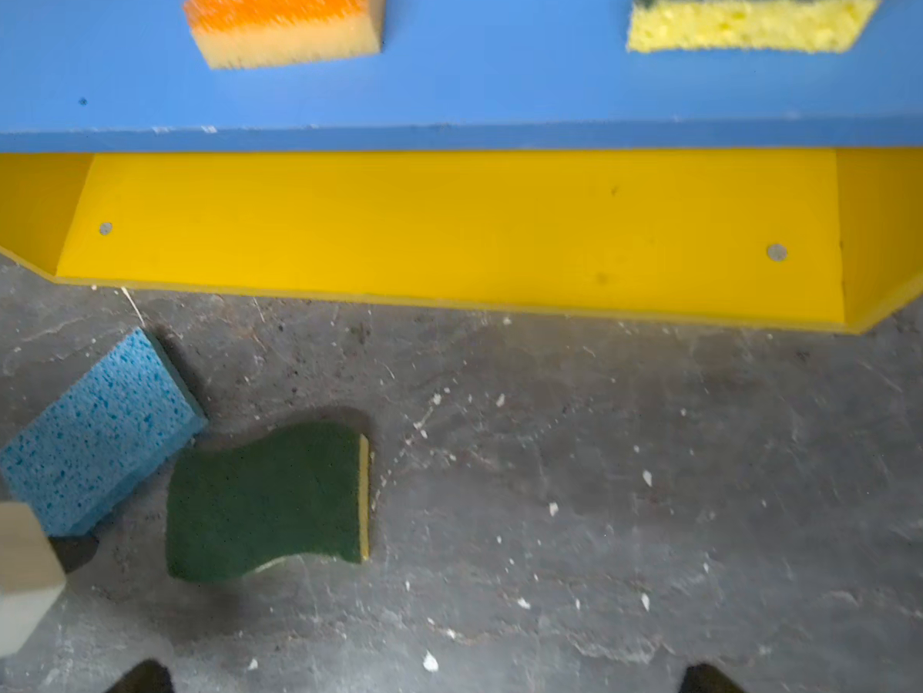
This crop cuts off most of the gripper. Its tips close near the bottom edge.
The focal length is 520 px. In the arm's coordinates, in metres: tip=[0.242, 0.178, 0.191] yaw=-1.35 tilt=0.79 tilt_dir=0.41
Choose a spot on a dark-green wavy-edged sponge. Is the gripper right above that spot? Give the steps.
Dark-green wavy-edged sponge: pixel (267, 499)
Spot straight below the gripper: (501, 612)
Offset right in the image ≈ -0.122 m
Offset up in the image ≈ 0.052 m
Image right, in the arm's axes = (cos(yaw), sin(yaw)) = (cos(-1.35), sin(-1.35)) = (0.219, -0.976)
Image up, in the arm's axes = (-sin(yaw), cos(yaw)) = (0.976, 0.219)
Move = offset right * image right + offset up * image up = -0.122 * (0.219, -0.976) + 0.052 * (0.976, 0.219) = (0.024, 0.130) m
Goal = tip + move = (0.242, 0.178) + (0.024, 0.130) = (0.266, 0.308) m
Length of the move = sqrt(0.024^2 + 0.130^2) = 0.132 m
Lined up (within 0.02 m)? 0.132 >= 0.02, so no
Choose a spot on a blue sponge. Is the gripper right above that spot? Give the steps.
Blue sponge: pixel (123, 419)
Spot straight below the gripper: (501, 612)
Offset right in the image ≈ -0.225 m
Offset up in the image ≈ 0.099 m
Image right, in the arm's axes = (cos(yaw), sin(yaw)) = (cos(-1.35), sin(-1.35)) = (0.219, -0.976)
Image up, in the arm's axes = (-sin(yaw), cos(yaw)) = (0.976, 0.219)
Move = offset right * image right + offset up * image up = -0.225 * (0.219, -0.976) + 0.099 * (0.976, 0.219) = (0.047, 0.241) m
Goal = tip + move = (0.242, 0.178) + (0.047, 0.241) = (0.289, 0.419) m
Length of the move = sqrt(0.047^2 + 0.241^2) = 0.246 m
Lined up (within 0.02 m)? 0.246 >= 0.02, so no
